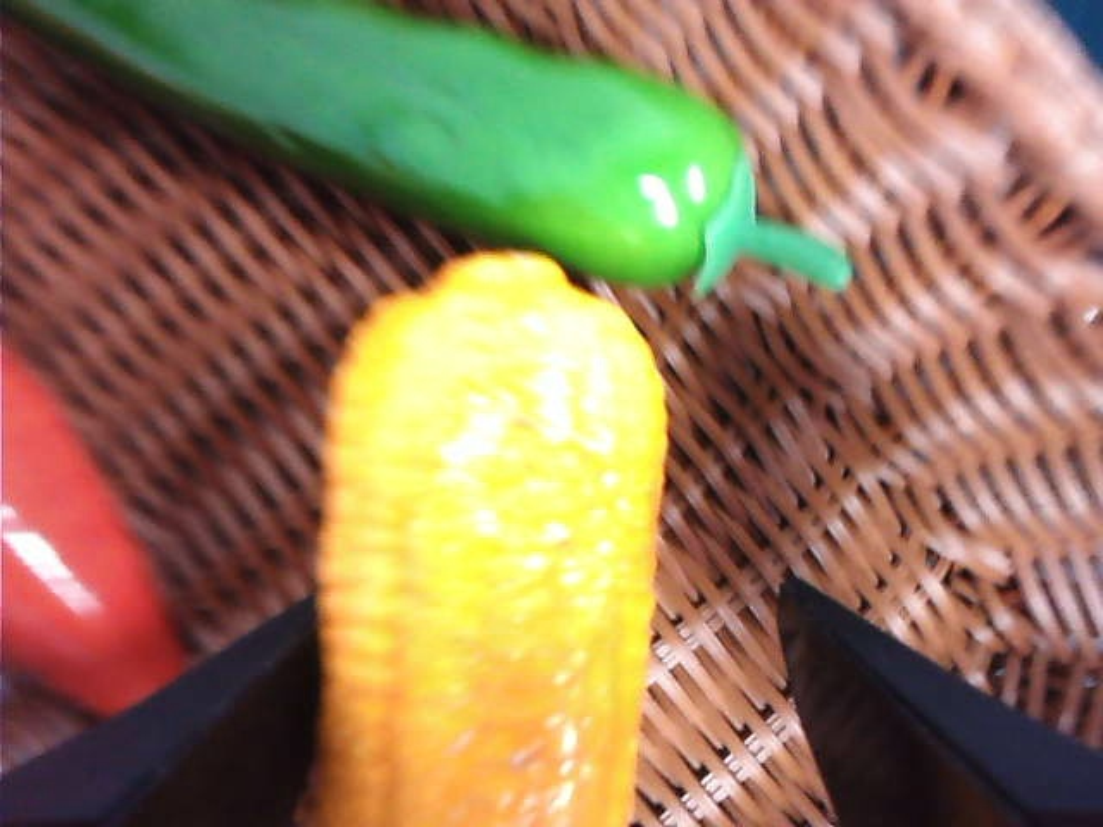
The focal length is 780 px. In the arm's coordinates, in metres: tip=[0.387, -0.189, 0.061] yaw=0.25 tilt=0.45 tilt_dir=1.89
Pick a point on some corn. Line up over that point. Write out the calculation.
Corn: at (492, 552)
Spot straight below the gripper: (570, 602)
Error right in the picture ~ -0.008 m
Error up in the picture ~ 0.011 m
Picture right, in the arm's axes = (cos(yaw), sin(yaw)) = (cos(0.25), sin(0.25)) = (0.969, 0.247)
Picture up, in the arm's axes = (-sin(yaw), cos(yaw)) = (-0.247, 0.969)
Move = error right * picture right + error up * picture up = -0.008 * (0.969, 0.247) + 0.011 * (-0.247, 0.969) = (-0.010, 0.009) m
New position = tip + move = (0.387, -0.189) + (-0.010, 0.009) = (0.377, -0.180) m
Distance to move = sqrt((-0.010)**2 + 0.009**2) = 0.013 m
Already lined up (within 0.02 m)? 0.013 < 0.02, so yes
